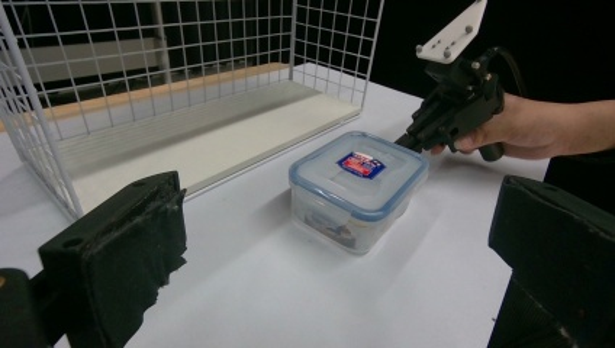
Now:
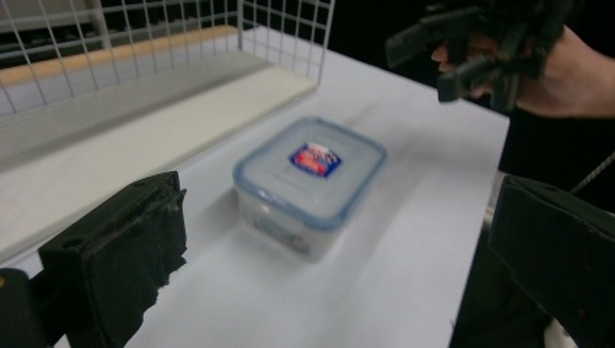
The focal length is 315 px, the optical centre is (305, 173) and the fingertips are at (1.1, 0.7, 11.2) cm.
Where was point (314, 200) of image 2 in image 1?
[360, 196]
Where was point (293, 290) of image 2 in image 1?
[339, 278]
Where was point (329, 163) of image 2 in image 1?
[374, 167]
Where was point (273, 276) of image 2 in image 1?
[320, 266]
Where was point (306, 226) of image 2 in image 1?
[353, 218]
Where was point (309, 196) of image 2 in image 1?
[356, 192]
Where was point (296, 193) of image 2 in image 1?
[344, 190]
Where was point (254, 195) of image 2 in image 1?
[307, 190]
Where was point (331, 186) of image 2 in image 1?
[376, 185]
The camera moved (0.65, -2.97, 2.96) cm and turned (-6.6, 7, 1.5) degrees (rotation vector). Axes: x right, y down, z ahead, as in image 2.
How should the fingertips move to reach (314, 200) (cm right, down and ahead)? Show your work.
Match in image 1: (360, 196)
Lens distortion: small
Corrected for the turn = (360, 196) rotated by (6.6, -7, -1.5) degrees = (321, 159)
Disparity in y = 159 − 200 = -41 px
Pixels from centre = 159 − 173 = -14 px
Depth = (focal length × move down − pixels from centre × move ahead) / disparity = (315 × (-2.97) − (-14) × 2.96) / (-41) = (-935.55 − (-41.44)) / (-41) = -894.11 / (-41) = 21.8 cm
Right of the camera = (x − centre x) × depth / focal length = (314 − 305) × 21.8 / 315 = 0.6 cm
Down from the camera = (y − centre y) × depth / focal length = (200 − 173) × 21.8 / 315 = 1.9 cm
From the fingertips = (right, down, depth) − fingertips = (0.6, 1.9, 21.8) − (1.1, 0.7, 11.2) = (-0.5, 1.2, 10.6) cm
Would closing now pinch that exact spot? no
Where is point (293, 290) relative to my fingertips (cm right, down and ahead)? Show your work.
Match in image 1: (339, 278)
Lens distortion: small
Corrected for the turn = (339, 278) rotated by (6.6, -7, -1.5) degrees = (302, 238)
Disparity in y = 238 − 290 = -52 px
Pixels from centre = 238 − 173 = 65 px
Depth = (focal length × move down − pixels from centre × move ahead) / disparity = (315 × (-2.97) − 65 × 2.96) / (-52) = (-935.55 − 192.4) / (-52) = -1127.95 / (-52) = 21.7 cm
Right of the camera = (x − centre x) × depth / focal length = (293 − 305) × 21.7 / 315 = -0.8 cm
Down from the camera = (y − centre y) × depth / focal length = (290 − 173) × 21.7 / 315 = 8.1 cm
From the fingertips = (right, down, depth) − fingertips = (-0.8, 8.1, 21.7) − (1.1, 0.7, 11.2) = (-1.9, 7.4, 10.5) cm
Would closing now pinch that exact spot? no
